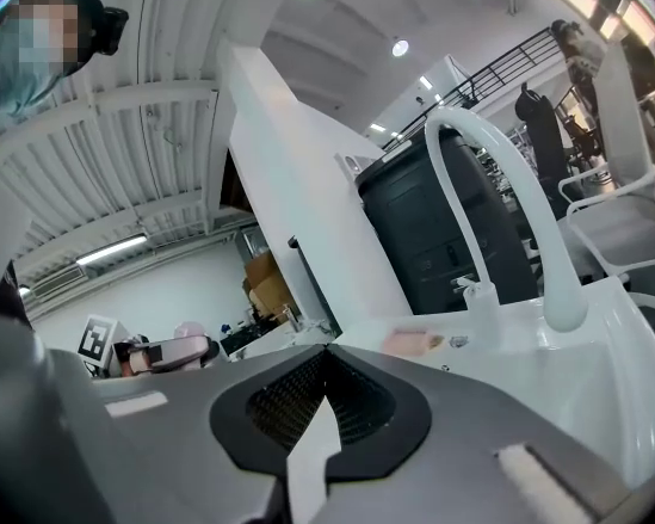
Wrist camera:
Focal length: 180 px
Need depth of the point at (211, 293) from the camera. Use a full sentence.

The point at (211, 293) has a depth from the camera of 10.6 ft.

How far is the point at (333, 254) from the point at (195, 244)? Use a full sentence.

As the crow flies, the point at (333, 254) to the point at (195, 244) is 11.7 ft.

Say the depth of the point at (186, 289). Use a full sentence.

From the lens, the point at (186, 289) is about 9.8 ft away.

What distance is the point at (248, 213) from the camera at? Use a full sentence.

The point at (248, 213) sits 9.9 ft from the camera.

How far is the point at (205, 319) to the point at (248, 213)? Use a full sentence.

A straight line from the point at (205, 319) to the point at (248, 213) would be 7.3 ft long.

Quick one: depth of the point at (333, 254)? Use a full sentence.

The z-distance from the camera to the point at (333, 254) is 2.1 ft.

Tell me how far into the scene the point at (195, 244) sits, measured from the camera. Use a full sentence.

The point at (195, 244) is at a depth of 10.0 ft.

